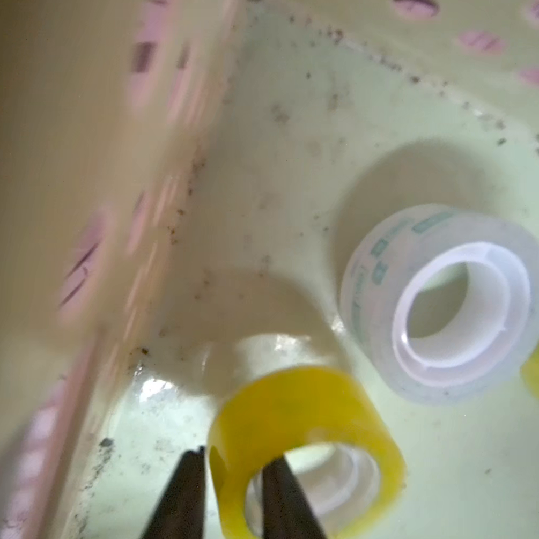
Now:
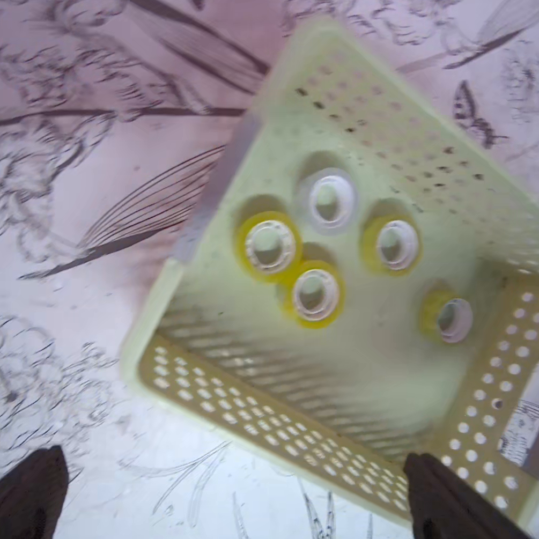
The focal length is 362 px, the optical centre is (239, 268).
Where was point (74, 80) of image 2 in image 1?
out of view
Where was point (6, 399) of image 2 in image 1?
out of view
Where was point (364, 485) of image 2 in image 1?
out of view
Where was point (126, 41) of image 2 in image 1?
out of view
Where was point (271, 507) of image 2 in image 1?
out of view
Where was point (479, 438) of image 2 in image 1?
out of view
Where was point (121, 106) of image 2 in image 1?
out of view
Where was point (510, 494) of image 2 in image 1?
out of view
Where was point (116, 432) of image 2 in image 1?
out of view
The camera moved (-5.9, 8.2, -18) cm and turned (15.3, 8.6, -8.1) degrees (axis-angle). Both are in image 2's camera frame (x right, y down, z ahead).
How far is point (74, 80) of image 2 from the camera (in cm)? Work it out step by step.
In image 1: out of view, so can't triangulate
Depth ≈ 23.5 cm
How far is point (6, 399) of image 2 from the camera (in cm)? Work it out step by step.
In image 1: out of view, so can't triangulate
Depth ≈ 24.2 cm
